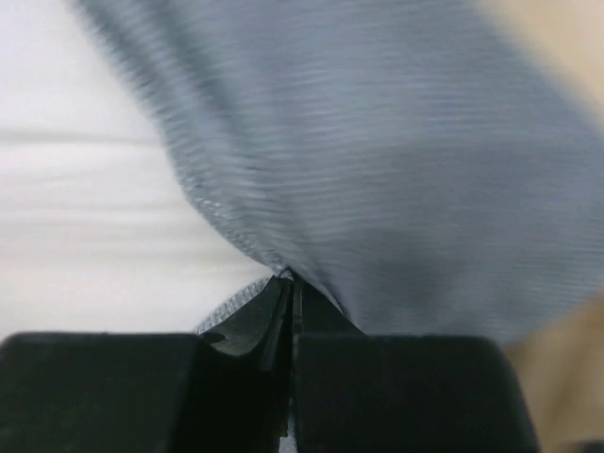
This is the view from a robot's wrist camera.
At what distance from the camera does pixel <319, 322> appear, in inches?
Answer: 3.4 inches
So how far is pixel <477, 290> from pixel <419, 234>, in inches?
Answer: 1.8 inches
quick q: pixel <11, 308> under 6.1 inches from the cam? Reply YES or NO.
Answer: NO
